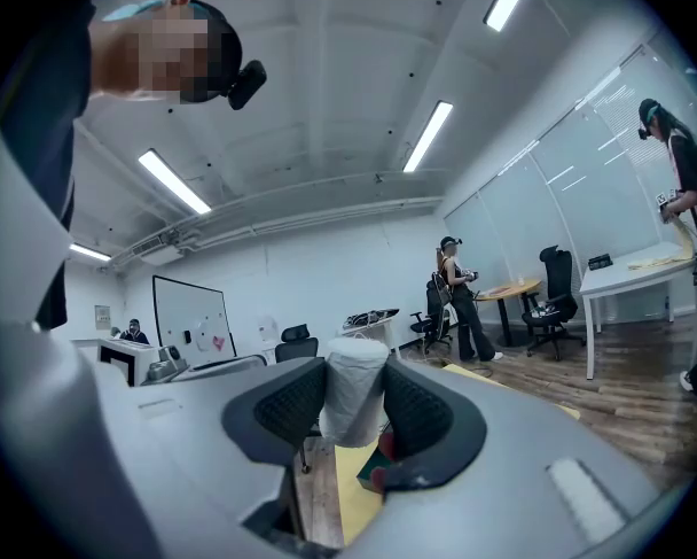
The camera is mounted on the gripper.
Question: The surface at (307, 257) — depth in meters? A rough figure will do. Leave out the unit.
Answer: 3.1

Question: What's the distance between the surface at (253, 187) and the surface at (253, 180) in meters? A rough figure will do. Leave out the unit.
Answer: 0.2

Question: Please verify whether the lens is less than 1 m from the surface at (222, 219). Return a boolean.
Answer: false

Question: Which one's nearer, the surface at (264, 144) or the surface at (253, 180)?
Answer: surface at (264, 144)

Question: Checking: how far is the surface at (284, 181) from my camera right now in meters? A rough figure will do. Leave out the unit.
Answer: 2.9

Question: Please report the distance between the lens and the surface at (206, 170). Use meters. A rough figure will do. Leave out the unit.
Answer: 2.0

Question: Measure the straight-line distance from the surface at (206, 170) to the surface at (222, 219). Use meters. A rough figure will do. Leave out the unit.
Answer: 1.1

